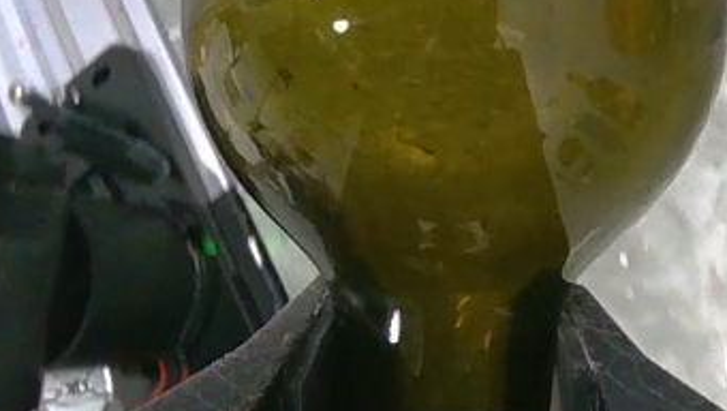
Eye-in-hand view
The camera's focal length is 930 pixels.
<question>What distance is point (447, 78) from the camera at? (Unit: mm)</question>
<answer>104 mm.</answer>
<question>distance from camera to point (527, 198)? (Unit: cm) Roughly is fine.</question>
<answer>11 cm.</answer>
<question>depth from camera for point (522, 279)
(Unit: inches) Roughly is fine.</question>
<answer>5 in.</answer>
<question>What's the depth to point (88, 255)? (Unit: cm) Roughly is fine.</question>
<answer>32 cm.</answer>
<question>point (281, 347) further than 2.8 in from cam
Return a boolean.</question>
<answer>True</answer>
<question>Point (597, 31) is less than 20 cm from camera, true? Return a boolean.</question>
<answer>True</answer>
